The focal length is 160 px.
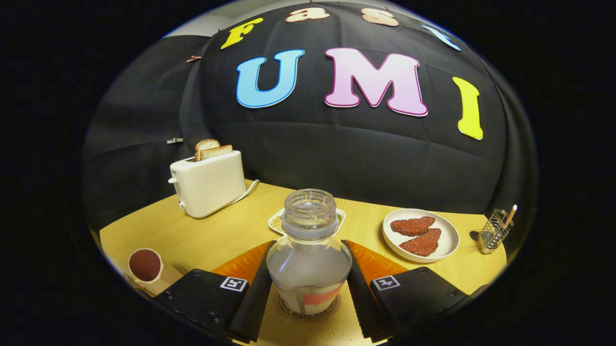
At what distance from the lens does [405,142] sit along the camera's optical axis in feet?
1.38

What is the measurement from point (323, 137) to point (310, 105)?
137 mm

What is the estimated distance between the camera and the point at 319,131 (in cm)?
49.7

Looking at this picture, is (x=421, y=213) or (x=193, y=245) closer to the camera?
(x=193, y=245)

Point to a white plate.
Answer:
(450, 240)

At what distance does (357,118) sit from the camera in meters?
0.45

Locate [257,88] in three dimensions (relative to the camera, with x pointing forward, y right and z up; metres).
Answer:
(0.509, -0.220, 0.421)

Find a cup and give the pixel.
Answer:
[146, 267]

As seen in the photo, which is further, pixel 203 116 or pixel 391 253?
pixel 203 116

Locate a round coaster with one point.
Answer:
[308,316]

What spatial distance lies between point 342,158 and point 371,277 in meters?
0.46

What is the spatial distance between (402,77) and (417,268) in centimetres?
57.8

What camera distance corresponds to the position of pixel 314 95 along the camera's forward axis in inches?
18.15

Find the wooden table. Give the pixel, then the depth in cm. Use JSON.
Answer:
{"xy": [216, 230], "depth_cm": 30.3}

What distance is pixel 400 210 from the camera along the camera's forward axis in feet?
1.17

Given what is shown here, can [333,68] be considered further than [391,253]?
Yes

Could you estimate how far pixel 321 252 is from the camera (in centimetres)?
9.5

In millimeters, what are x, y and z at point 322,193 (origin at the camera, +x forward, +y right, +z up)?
(100, 7, -11)

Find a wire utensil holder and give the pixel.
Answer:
(493, 232)

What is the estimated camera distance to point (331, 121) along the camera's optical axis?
474 millimetres

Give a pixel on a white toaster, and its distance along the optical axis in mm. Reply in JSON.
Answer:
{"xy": [207, 185], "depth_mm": 344}

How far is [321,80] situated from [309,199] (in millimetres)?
522

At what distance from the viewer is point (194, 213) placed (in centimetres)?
32.4
